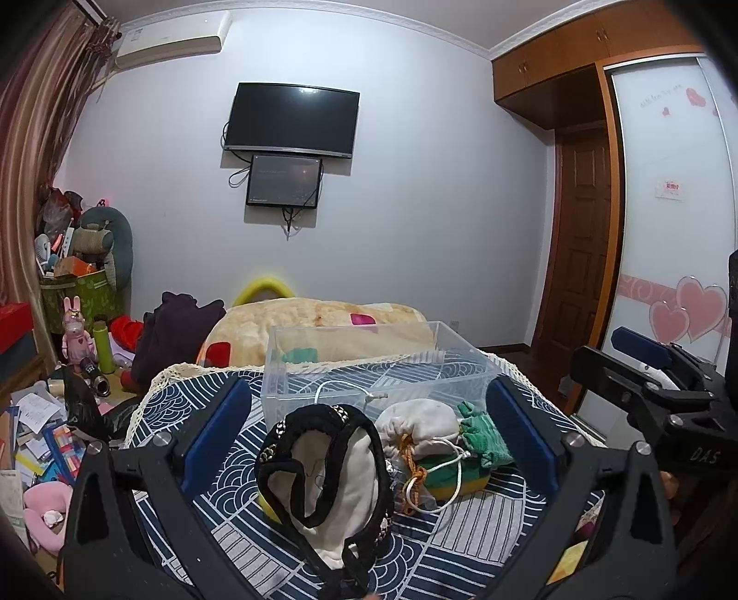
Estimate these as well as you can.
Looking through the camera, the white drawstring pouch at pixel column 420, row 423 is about 221 mm away.
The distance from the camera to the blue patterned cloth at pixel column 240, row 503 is 178 mm.
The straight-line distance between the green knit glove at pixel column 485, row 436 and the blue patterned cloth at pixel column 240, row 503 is 222 mm.
